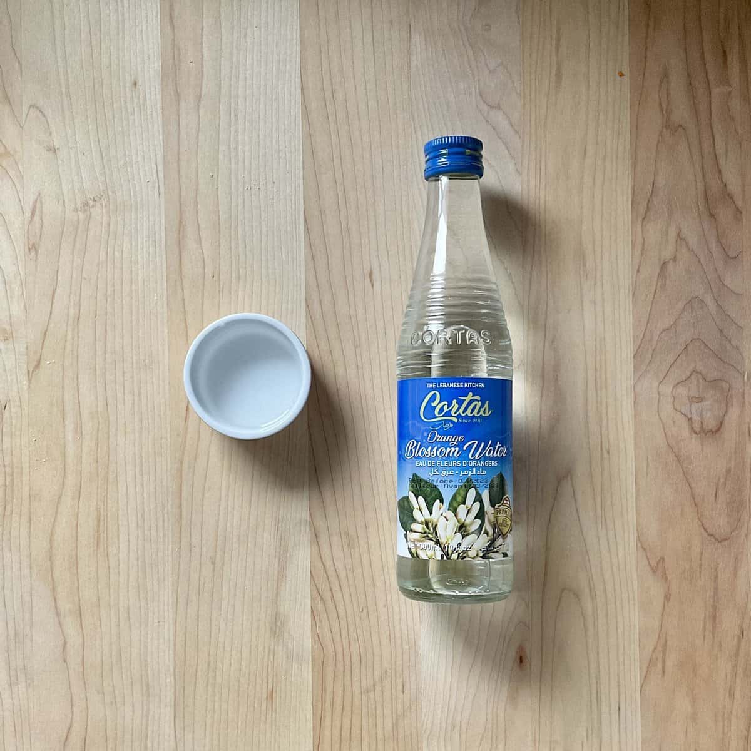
Can the hand, opened 9 cm, get around the product label at (x=454, y=468)? Format: JSON
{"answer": true}

Can the hand, opened 1.4 cm, get around the bottle neck at (x=454, y=229)? Format: JSON
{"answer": false}

Can the hand, opened 3.5 cm, get around the white ceramic dish at (x=248, y=375)? Format: JSON
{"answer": false}

How far is the white ceramic dish at (x=248, y=375) from where the picture was taken in centimeters? Format: JSON
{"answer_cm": 56.4}

How long would the bottle neck at (x=454, y=229) be if I held it up to a ruler in centimeters? Format: JSON
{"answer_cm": 4.8}

Along whichever side is longest, how long is the blue metal cap at (x=453, y=156) in centimeters? Format: JSON
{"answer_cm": 2.8}

Please give distance of the bottle neck at (x=454, y=229) from the product label at (x=454, y=468). (in centimeters) Format: JSON
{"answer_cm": 12.3}

